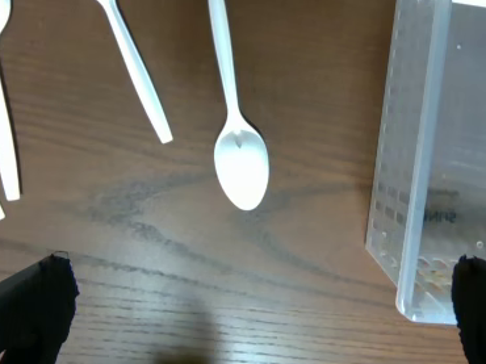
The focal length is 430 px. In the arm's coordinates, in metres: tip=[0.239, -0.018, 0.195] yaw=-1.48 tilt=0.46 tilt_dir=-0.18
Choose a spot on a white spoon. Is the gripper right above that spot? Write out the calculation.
White spoon: pixel (239, 146)
Where the gripper would land: (219, 174)
Offset right in the image ≈ 0.014 m
Offset up in the image ≈ 0.020 m
Image right, in the arm's axes = (cos(yaw), sin(yaw)) = (cos(-1.48), sin(-1.48)) = (0.091, -0.996)
Image up, in the arm's axes = (-sin(yaw), cos(yaw)) = (0.996, 0.091)
Move = offset right × image right + offset up × image up = 0.014 × (0.091, -0.996) + 0.020 × (0.996, 0.091) = (0.021, -0.012) m
Target = tip + move = (0.239, -0.018) + (0.021, -0.012) = (0.260, -0.030) m
Length of the move = √(0.021² + (-0.012)²) = 0.024 m
Lined up (within 0.02 m)? 0.024 ≥ 0.02, so no
